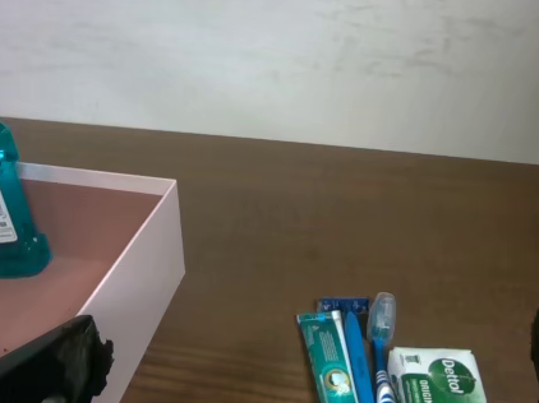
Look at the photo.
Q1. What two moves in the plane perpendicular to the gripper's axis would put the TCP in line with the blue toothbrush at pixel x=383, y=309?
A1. 6.2 cm right, then 13.9 cm down

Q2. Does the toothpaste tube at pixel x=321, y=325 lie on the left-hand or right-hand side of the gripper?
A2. right

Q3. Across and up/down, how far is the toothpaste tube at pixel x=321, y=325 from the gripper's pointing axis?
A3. 1.5 cm right, then 15.0 cm down

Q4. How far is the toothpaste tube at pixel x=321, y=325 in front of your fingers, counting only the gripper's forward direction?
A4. approx. 16.3 cm

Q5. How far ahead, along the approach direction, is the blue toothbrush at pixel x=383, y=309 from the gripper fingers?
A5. approx. 16.9 cm

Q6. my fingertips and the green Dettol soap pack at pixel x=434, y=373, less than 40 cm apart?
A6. yes

